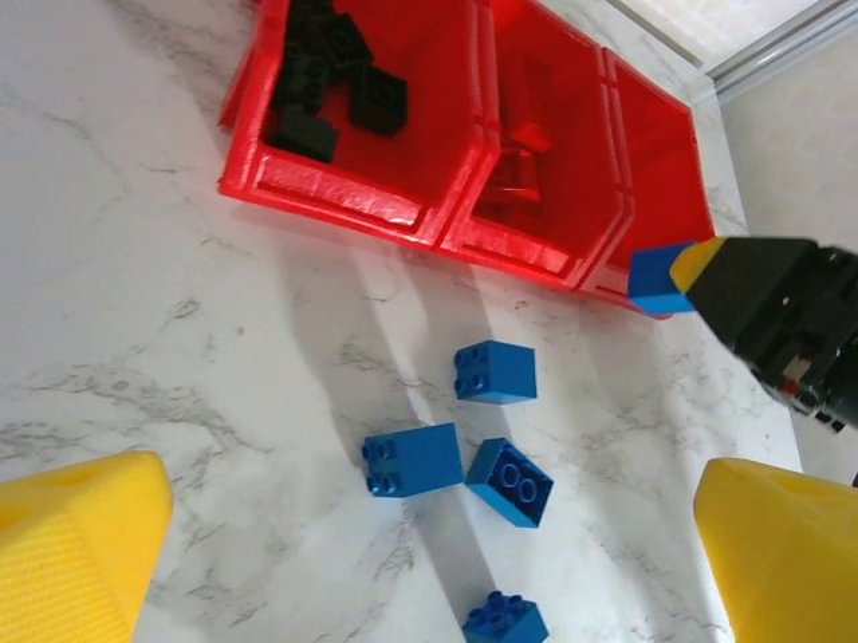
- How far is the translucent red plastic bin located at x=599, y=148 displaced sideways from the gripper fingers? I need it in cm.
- 11.2 centimetres right.
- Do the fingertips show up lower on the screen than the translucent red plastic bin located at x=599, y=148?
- Yes.
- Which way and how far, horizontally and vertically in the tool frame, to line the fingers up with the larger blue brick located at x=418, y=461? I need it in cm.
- 0.7 centimetres left, 11.8 centimetres down.
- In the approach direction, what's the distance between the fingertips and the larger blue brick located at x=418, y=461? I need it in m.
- 0.124 metres.
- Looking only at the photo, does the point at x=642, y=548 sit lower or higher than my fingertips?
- Lower.
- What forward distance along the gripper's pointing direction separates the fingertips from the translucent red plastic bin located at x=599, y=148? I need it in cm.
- 30.5 centimetres.
